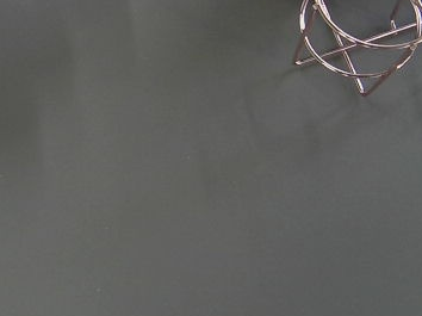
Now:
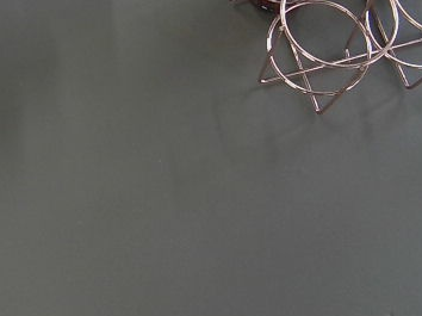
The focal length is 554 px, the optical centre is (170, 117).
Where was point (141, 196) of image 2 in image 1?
[169, 198]
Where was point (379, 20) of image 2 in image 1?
out of view
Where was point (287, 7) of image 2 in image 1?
out of view
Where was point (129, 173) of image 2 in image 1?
[155, 174]
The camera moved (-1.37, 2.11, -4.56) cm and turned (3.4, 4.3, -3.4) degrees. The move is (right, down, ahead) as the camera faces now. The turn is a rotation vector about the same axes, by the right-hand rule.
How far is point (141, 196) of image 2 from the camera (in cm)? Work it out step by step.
In image 1: (169, 198)
Lens distortion: small
Corrected for the turn = (169, 198) rotated by (-3.4, -4.3, 3.4) degrees = (121, 231)
Disparity in y = 231 - 196 = 35 px
Pixels from centre = 231 - 117 = 114 px
Depth = (focal length · move down - pixels from centre · move ahead) / disparity = (554 · 2.11 - 114 · (-4.56)) / 35 = (1168.94 - (-519.84)) / 35 = 1688.78 / 35 = 48.3 cm
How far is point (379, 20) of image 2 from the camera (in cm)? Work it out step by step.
In image 1: out of view, so can't triangulate
Depth ≈ 53.6 cm
